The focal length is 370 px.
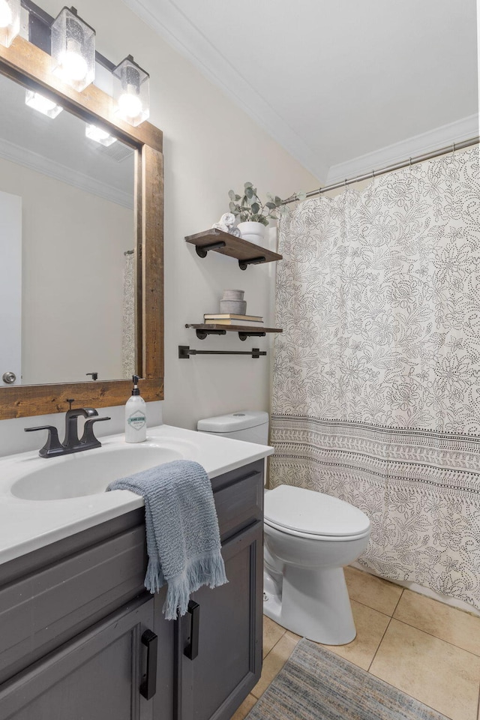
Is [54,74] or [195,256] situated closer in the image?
[54,74]

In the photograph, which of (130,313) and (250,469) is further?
(130,313)

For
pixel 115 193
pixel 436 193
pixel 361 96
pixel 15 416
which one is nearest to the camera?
pixel 15 416

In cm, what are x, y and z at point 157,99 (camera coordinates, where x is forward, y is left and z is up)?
(150, 34, 106)

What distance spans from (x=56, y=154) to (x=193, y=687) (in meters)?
1.56

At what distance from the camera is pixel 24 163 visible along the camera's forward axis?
110 cm

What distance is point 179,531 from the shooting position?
798 mm

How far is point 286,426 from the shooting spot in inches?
81.7

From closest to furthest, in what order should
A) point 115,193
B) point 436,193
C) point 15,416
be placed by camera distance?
point 15,416 → point 115,193 → point 436,193

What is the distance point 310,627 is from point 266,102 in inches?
98.7

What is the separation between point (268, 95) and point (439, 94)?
899 mm

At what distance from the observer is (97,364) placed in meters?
1.27

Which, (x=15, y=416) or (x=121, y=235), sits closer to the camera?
(x=15, y=416)

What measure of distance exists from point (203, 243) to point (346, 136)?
1.36m

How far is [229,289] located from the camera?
1.86 m

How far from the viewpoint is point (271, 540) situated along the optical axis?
4.62 ft

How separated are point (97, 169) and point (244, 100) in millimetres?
1061

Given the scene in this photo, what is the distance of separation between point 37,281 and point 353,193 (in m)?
1.52

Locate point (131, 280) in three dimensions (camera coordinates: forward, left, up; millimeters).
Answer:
(1380, 407, 297)

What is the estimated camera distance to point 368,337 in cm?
180

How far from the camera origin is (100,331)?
1.29 metres

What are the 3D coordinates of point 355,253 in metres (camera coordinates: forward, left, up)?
(1.86, -0.58, 0.54)

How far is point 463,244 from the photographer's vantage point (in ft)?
5.13
